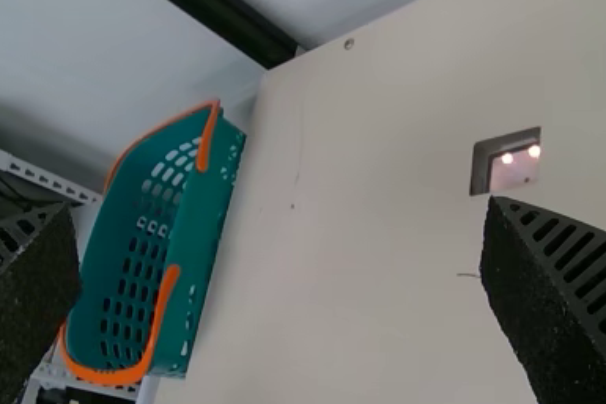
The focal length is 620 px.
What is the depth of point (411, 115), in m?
0.603
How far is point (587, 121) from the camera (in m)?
0.459
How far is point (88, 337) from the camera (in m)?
0.883
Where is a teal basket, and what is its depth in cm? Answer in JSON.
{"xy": [131, 327], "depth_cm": 92.3}
